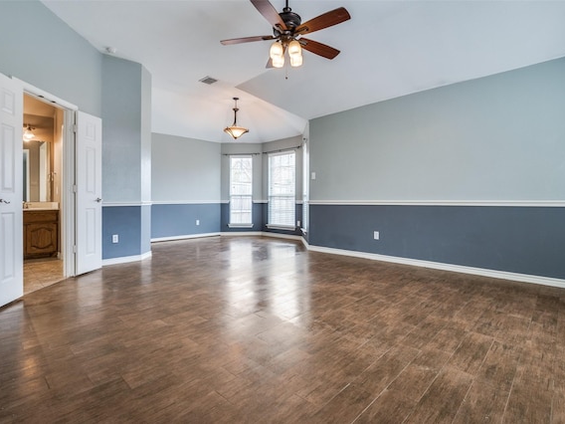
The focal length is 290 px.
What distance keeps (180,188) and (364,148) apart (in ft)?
15.0

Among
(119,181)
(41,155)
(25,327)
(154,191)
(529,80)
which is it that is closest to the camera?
(25,327)

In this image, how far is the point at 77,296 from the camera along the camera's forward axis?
284 centimetres

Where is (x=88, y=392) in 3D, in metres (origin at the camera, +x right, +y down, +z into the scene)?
(-0.95, 0.88, 1.38)

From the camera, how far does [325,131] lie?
216 inches

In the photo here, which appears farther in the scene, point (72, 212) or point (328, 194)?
point (328, 194)

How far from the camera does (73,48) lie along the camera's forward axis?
3487 mm

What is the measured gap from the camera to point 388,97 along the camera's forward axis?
4.58m

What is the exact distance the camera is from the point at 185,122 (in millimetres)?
6824

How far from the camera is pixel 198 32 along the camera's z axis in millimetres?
3538

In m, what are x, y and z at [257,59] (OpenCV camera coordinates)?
(-0.37, -2.19, 4.15)

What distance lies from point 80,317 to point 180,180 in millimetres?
5242

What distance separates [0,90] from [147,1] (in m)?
1.64

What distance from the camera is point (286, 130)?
715cm

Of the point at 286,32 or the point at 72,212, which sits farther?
the point at 72,212

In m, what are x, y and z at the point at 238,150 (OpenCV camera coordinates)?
(-1.23, -1.69, 7.97)

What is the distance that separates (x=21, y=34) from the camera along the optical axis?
9.16 feet

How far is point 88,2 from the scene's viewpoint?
119 inches

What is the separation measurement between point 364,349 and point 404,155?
343 cm

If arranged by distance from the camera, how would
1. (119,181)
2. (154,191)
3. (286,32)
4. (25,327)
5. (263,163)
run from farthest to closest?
(263,163)
(154,191)
(119,181)
(286,32)
(25,327)

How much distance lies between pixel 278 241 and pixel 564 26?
18.2 feet

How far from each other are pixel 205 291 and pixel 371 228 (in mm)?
3016
